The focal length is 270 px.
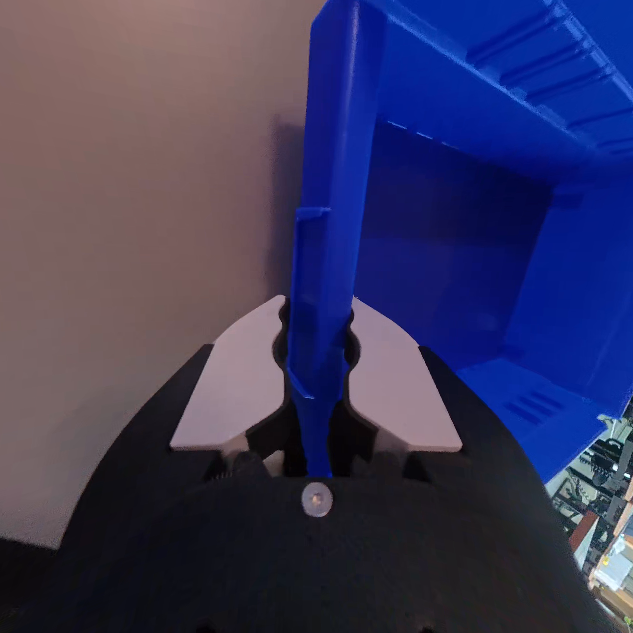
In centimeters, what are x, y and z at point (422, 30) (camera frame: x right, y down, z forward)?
(3.7, -9.9, 9.2)

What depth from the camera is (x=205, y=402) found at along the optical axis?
73 mm

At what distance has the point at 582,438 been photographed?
8.01 inches

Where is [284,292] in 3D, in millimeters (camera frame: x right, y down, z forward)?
(-18, -13, 149)

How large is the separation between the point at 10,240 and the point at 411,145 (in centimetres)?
19.1

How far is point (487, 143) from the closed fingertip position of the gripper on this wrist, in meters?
0.150

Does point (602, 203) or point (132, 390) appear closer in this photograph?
point (132, 390)

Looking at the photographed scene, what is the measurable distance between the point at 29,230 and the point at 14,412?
0.237ft

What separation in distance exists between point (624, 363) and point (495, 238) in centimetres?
14.9

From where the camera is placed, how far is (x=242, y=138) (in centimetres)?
11.6

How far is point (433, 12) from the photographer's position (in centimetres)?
8.7

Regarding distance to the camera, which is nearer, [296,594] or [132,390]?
[296,594]

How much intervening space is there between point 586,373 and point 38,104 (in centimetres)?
39.0

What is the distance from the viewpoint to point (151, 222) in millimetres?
109

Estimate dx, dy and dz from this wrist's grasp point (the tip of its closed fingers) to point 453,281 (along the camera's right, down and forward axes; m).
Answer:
(0.115, -0.021, 0.074)

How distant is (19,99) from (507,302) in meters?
0.348

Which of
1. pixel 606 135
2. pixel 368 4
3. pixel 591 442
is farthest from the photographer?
pixel 591 442

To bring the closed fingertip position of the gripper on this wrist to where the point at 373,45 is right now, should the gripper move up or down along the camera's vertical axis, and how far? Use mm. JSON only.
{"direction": "up", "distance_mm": 76}

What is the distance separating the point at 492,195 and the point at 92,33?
0.243 metres

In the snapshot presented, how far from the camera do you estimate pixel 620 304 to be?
22.3 cm

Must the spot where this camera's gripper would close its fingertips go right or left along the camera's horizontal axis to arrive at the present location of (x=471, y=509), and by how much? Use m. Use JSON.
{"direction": "right", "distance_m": 0.031}

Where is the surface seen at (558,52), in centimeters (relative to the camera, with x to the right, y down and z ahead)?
(9.1, -9.9, 10.0)

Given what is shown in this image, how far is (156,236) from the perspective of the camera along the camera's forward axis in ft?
0.367

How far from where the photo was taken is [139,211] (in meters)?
0.106

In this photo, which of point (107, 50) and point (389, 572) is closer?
point (389, 572)

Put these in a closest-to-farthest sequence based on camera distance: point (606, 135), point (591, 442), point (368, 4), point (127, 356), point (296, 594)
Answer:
point (296, 594) → point (368, 4) → point (127, 356) → point (606, 135) → point (591, 442)

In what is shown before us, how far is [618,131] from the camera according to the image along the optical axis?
0.507ft
